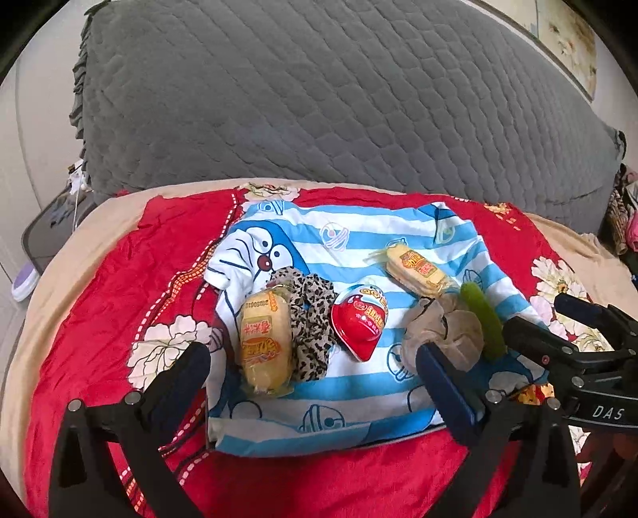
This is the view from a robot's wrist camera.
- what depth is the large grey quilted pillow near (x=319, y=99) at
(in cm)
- 38.9cm
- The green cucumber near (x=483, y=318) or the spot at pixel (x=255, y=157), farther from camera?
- the spot at pixel (x=255, y=157)
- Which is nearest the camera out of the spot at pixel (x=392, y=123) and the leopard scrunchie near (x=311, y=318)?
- the leopard scrunchie near (x=311, y=318)
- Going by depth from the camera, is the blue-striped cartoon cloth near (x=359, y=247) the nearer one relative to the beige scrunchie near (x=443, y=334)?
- no
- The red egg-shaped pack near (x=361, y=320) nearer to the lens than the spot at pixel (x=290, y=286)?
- yes
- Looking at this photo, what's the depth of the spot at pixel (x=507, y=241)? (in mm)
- 337mm
